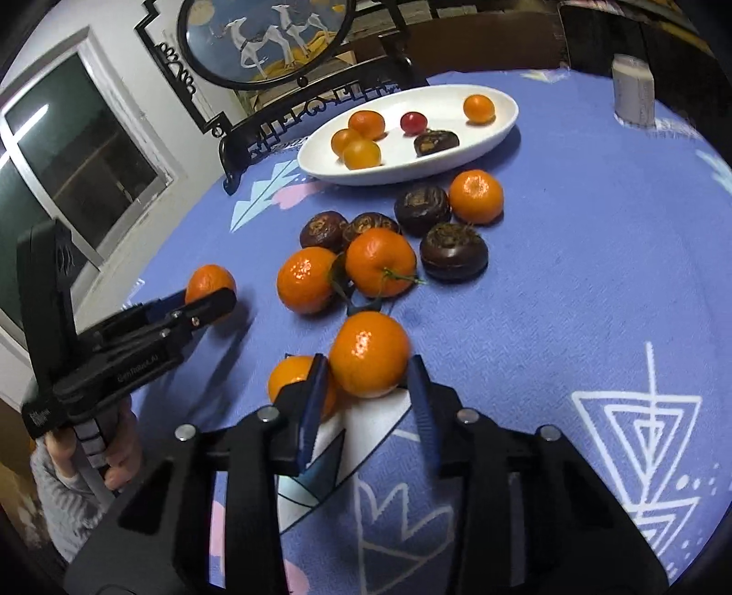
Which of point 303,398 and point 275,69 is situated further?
point 275,69

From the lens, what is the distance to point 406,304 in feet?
0.54

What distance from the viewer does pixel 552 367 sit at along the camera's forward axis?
0.359ft

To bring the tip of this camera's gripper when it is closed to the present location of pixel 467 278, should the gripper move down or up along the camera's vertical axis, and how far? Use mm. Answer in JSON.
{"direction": "up", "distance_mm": 43}

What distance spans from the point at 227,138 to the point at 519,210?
0.48 metres

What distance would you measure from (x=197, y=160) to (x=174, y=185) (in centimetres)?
17.2

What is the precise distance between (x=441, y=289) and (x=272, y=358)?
117 millimetres

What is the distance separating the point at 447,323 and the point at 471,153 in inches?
5.46

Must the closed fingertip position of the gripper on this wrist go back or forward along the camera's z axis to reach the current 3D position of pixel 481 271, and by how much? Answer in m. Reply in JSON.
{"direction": "forward", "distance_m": 0.029}

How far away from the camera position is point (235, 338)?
20.1 centimetres

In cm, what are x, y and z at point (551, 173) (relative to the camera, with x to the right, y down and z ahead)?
(15.6, -9.9, 18.4)

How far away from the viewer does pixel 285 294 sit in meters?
0.16

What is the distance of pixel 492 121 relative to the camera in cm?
24.3

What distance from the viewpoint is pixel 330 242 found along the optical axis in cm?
20.3

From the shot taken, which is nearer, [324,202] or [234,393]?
[234,393]

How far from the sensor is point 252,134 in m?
0.42

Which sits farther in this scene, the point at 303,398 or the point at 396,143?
the point at 396,143

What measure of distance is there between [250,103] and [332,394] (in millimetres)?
1645

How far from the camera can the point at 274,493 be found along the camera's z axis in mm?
53

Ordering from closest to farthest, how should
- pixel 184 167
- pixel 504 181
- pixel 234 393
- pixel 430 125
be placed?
pixel 234 393 < pixel 504 181 < pixel 430 125 < pixel 184 167

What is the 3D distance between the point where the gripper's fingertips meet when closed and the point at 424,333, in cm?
3.9

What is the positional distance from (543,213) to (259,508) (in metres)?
0.22

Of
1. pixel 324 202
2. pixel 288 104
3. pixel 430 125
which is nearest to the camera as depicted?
pixel 324 202

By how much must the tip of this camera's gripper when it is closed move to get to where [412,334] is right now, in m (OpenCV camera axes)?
(0.024, -0.012, 0.022)

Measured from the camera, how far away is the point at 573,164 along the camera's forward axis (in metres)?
0.18

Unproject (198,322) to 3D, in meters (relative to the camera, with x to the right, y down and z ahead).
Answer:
(-0.103, 0.020, 0.150)

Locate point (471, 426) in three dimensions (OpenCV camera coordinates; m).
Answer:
(0.031, 0.040, 0.072)
